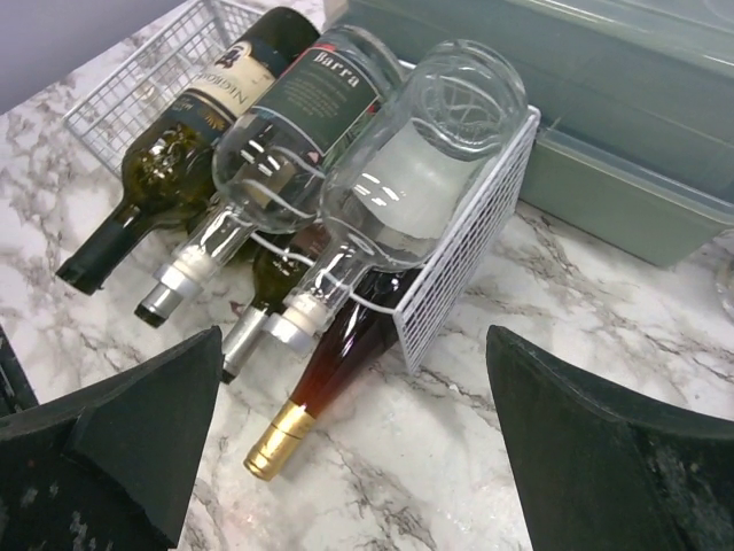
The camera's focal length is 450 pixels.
Operator: The dark bottle at (276,274) vs the rack at (487,203), which is nearer the lens? Reply in plain English.
Robot: Of the dark bottle at (276,274) and the rack at (487,203), the shallower in depth is the rack.
Operator: What width must the gripper clear to close on the gold cap at (291,424)? Reply in plain English.
Robot: In reality, the gold cap at (291,424) is 0.028 meters wide.
Operator: length the gold cap at (291,424) please
Reply in plain English.
Robot: The maximum extent of the gold cap at (291,424) is roughly 0.064 meters.
